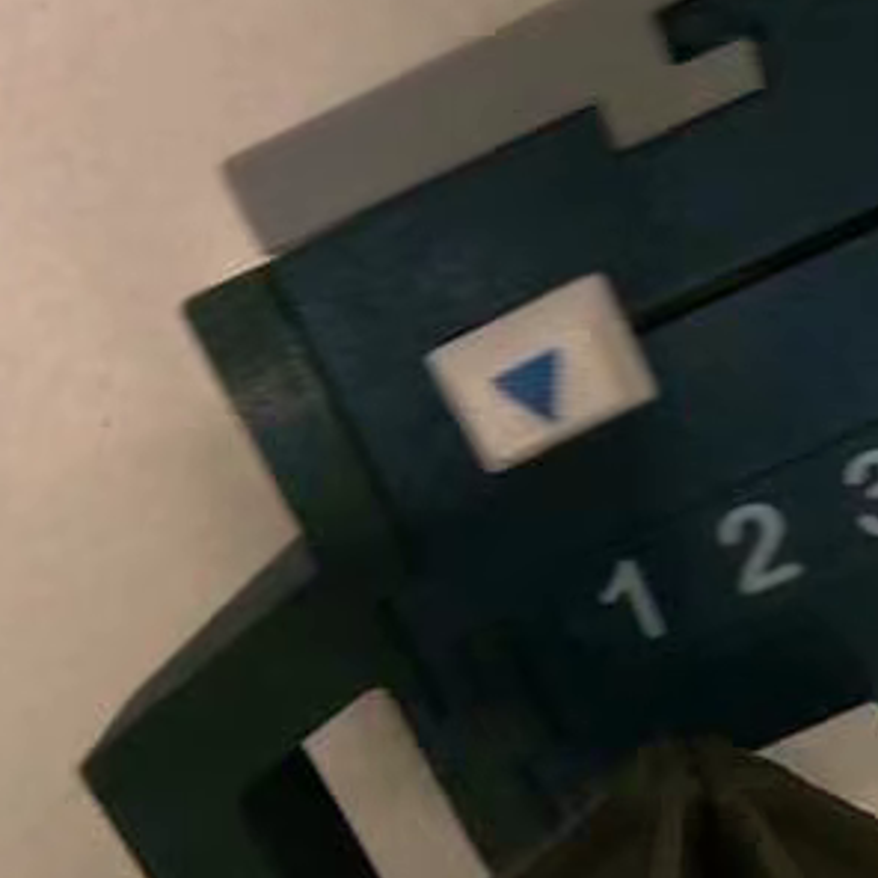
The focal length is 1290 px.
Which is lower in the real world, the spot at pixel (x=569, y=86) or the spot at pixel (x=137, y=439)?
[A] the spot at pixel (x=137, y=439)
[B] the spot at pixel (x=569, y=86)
A
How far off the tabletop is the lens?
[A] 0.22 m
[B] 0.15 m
A
